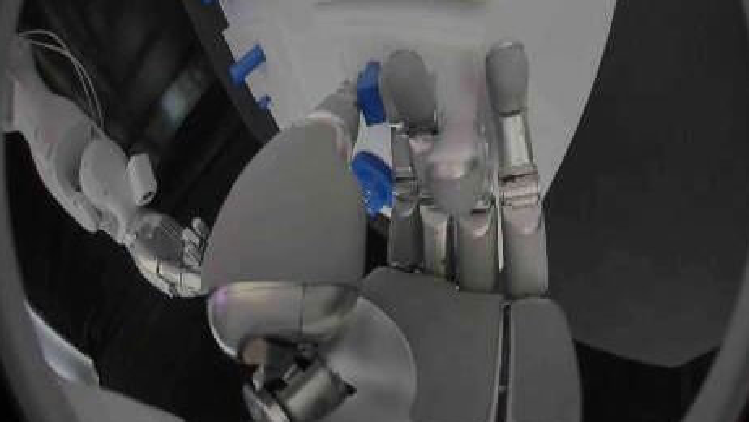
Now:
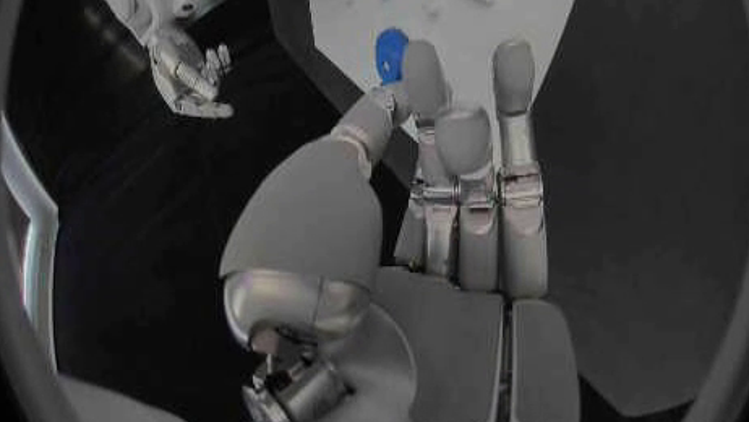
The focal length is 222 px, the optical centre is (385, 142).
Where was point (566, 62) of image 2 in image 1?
[569, 182]
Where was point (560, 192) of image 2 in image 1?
[573, 266]
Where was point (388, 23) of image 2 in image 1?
[358, 149]
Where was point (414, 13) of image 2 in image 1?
[384, 145]
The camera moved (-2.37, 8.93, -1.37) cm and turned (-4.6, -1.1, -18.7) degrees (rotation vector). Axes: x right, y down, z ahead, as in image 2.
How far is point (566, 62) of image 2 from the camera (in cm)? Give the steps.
In image 1: (569, 182)
Lens distortion: too large to triangulate
Depth ~ 11.8 cm
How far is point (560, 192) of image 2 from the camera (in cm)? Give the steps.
In image 1: (573, 266)
Lens distortion: too large to triangulate
Depth ~ 16.1 cm
